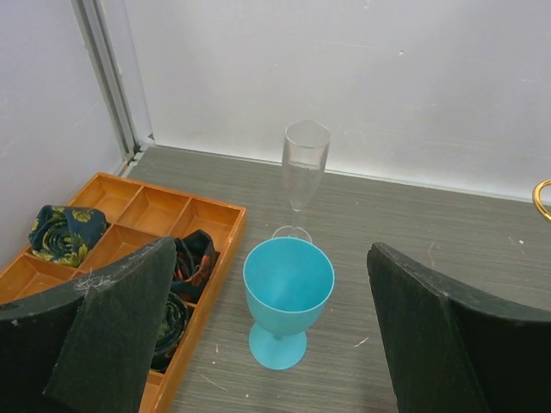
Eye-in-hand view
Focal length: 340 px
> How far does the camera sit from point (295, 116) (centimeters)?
About 61.9 centimeters from the camera.
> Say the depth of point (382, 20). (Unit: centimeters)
I'd say 48.7 centimeters.
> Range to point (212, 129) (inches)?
26.1 inches.
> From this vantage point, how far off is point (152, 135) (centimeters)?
69.6 centimeters from the camera.
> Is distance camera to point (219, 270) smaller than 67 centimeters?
yes
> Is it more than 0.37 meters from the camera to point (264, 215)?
yes
